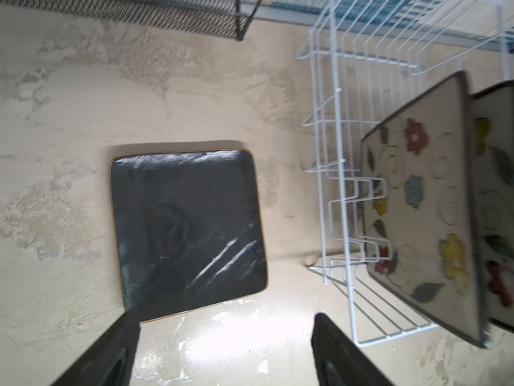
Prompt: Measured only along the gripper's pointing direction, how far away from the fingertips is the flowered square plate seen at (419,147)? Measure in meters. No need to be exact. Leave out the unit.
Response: 0.18

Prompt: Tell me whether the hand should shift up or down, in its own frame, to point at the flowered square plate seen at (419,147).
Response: up

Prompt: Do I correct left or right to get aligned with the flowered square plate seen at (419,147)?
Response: right

